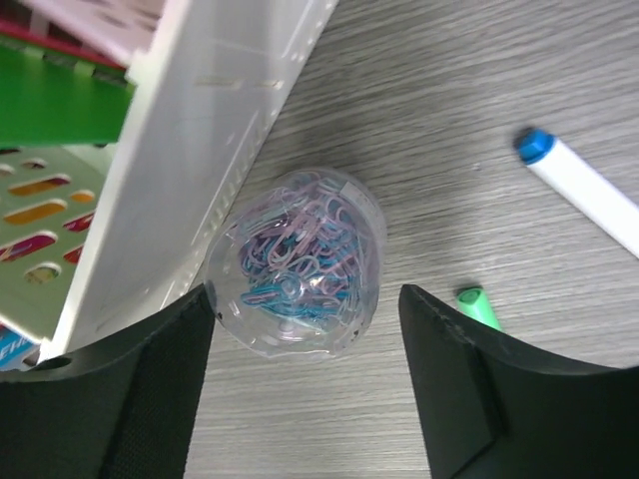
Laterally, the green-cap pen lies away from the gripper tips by 2.6 in to the right.
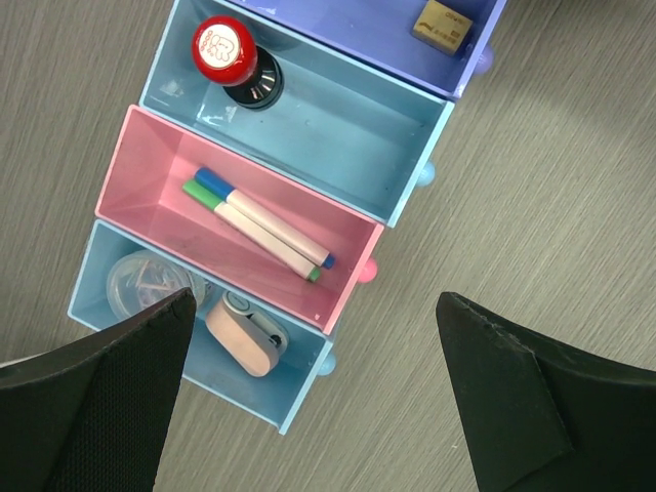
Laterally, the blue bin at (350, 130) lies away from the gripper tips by 0.8 in to the right.
